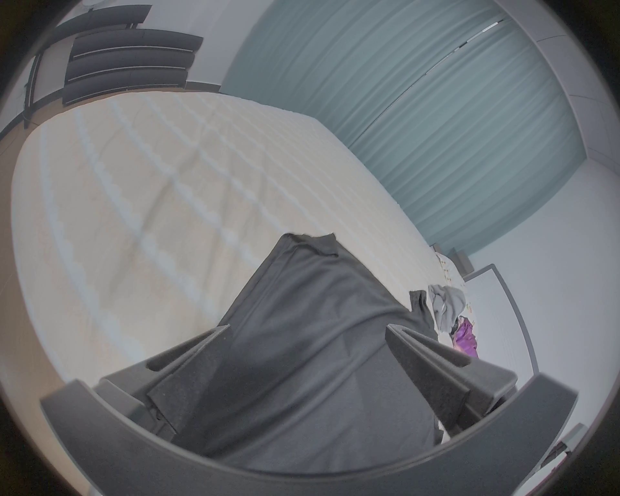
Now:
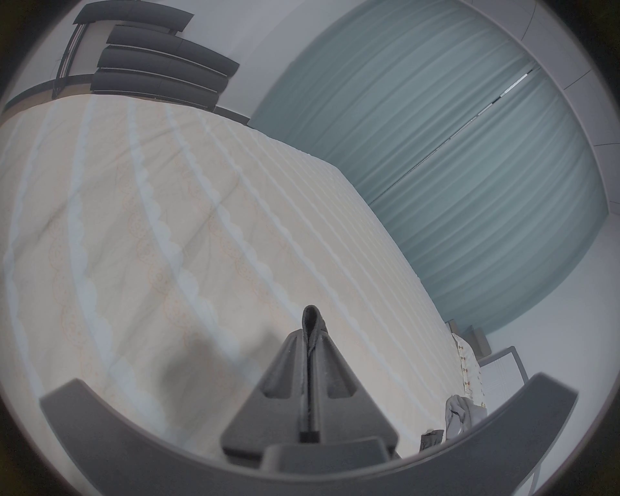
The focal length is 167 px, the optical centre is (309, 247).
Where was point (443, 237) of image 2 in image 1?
[418, 169]
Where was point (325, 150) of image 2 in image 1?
[301, 103]
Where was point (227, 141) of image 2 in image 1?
[245, 113]
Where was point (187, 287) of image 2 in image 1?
[272, 180]
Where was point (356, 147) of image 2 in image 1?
[331, 96]
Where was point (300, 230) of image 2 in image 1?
[306, 162]
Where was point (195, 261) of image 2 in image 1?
[270, 172]
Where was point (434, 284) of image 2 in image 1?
[416, 210]
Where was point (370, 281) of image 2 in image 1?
[353, 192]
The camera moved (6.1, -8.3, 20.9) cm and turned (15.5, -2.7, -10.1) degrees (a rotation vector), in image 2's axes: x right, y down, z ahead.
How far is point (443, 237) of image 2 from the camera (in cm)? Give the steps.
Same point in image 1: (418, 169)
Lens distortion: too large to triangulate
Depth ≈ 107.2 cm
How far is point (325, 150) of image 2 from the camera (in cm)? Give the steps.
Same point in image 1: (301, 103)
Lens distortion: too large to triangulate
Depth ≈ 133.8 cm
